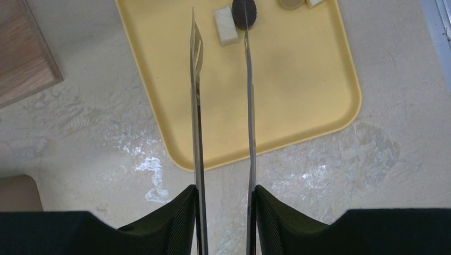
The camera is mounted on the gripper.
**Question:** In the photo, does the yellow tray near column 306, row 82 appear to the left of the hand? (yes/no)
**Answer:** No.

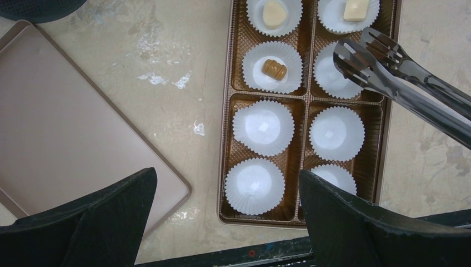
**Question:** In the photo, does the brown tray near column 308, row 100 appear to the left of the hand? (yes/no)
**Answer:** No.

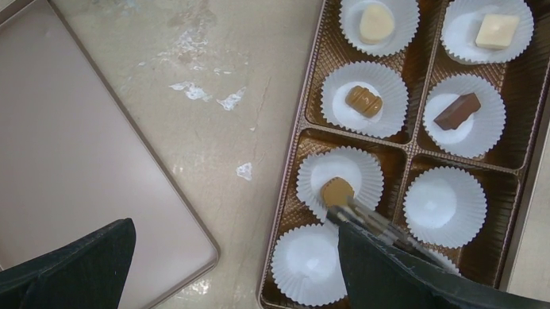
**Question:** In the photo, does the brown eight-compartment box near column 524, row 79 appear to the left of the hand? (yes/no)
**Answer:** No.

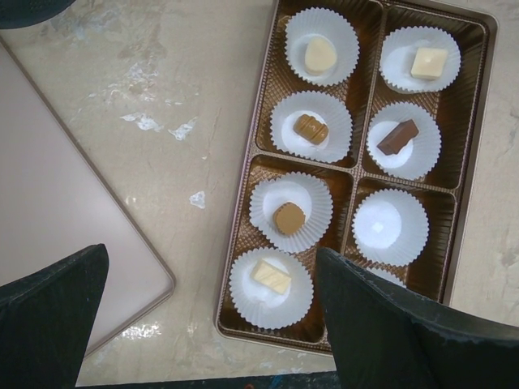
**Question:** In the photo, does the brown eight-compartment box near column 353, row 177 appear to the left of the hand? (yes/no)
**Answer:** No.

